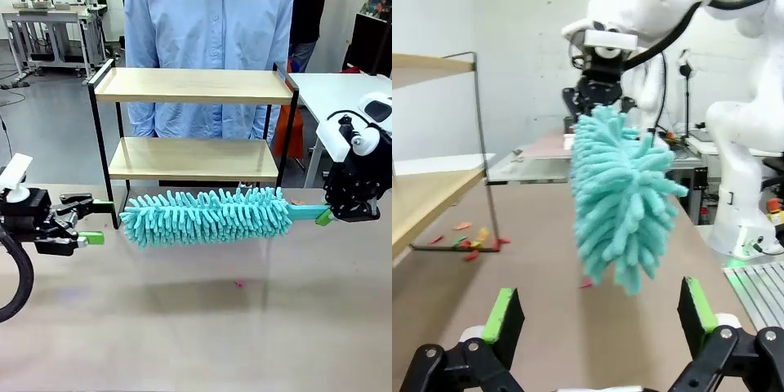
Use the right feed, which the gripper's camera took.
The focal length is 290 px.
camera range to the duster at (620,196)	16.1 cm
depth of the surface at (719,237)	73.0 cm
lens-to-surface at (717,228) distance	73.8 cm
